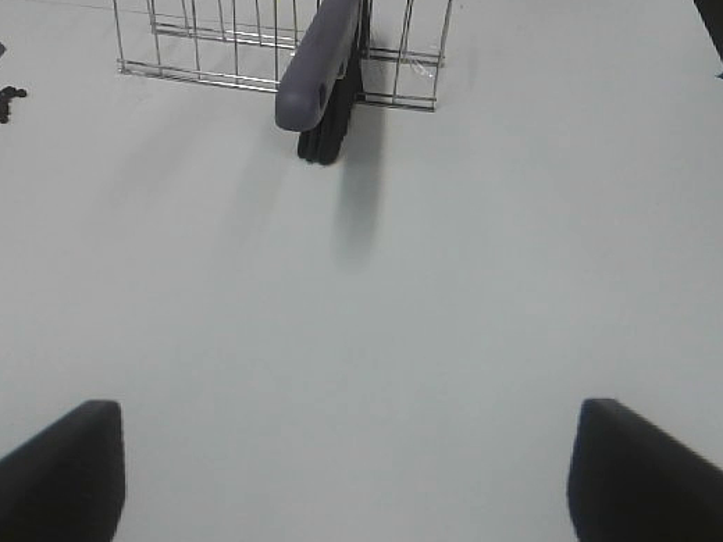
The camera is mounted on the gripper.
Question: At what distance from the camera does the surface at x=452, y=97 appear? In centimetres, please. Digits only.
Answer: 65.9

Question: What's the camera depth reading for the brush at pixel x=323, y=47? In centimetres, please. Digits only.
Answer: 45.3

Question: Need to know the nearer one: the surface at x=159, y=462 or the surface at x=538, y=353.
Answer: surface at x=159, y=462

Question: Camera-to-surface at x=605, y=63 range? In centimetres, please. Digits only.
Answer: 71.8

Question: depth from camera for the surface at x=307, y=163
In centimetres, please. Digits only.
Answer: 57.9

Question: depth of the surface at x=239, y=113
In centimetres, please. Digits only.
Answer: 62.2

